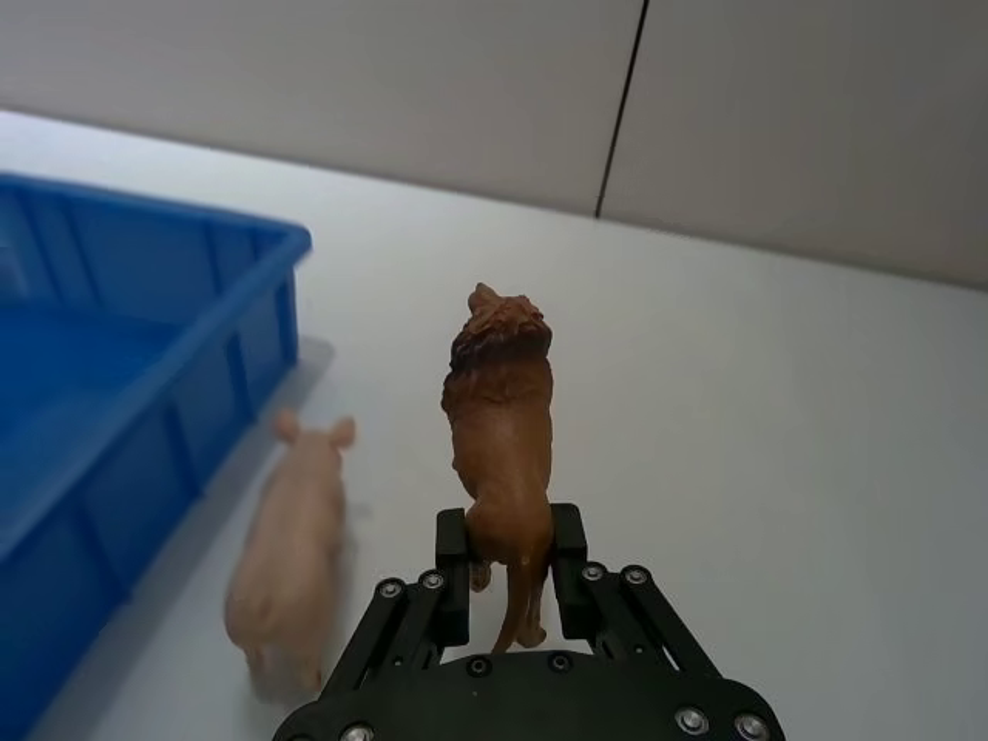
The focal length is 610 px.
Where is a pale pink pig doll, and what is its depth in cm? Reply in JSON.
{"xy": [280, 598], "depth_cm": 16.8}
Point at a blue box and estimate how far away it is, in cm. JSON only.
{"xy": [148, 332], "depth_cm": 32.7}
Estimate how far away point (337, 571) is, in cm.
23.8
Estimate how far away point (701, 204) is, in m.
0.52
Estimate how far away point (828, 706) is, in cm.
21.7
